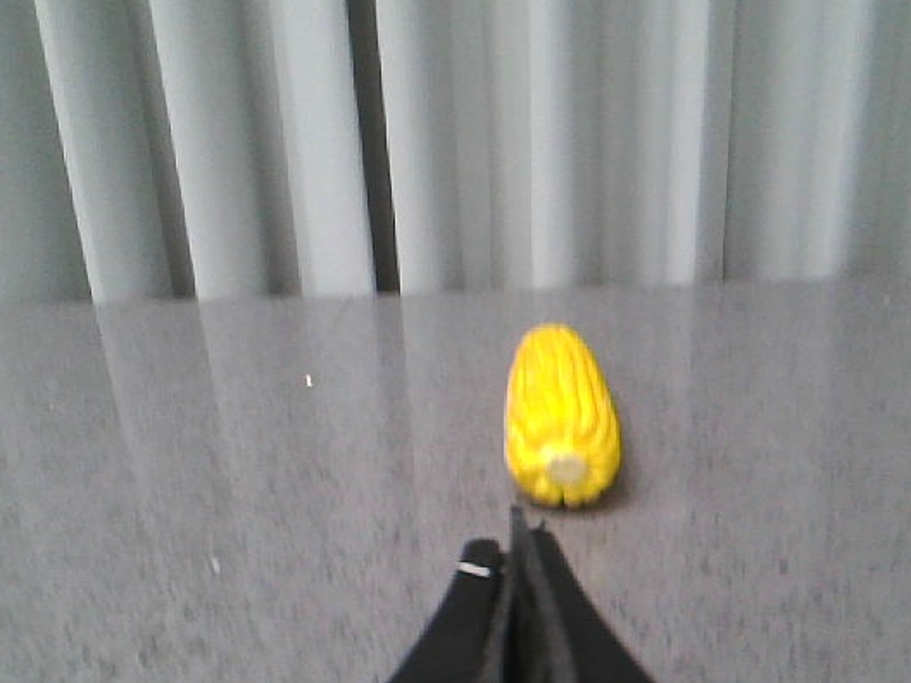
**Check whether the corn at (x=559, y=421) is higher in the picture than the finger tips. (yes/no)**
Yes.

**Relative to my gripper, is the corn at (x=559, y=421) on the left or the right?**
My answer: right.

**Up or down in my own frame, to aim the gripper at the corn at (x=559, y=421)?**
The gripper should go down.

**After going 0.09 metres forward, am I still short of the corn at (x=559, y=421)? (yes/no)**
yes

